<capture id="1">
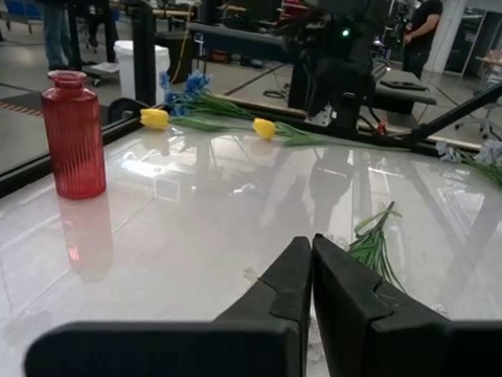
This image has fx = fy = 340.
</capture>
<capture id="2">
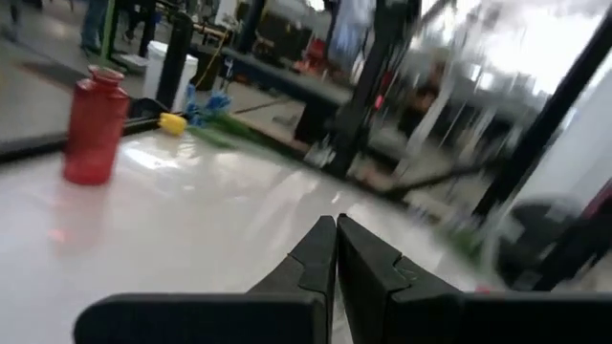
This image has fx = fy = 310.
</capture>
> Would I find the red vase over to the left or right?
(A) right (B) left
(B) left
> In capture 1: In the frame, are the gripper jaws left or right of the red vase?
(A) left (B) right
(B) right
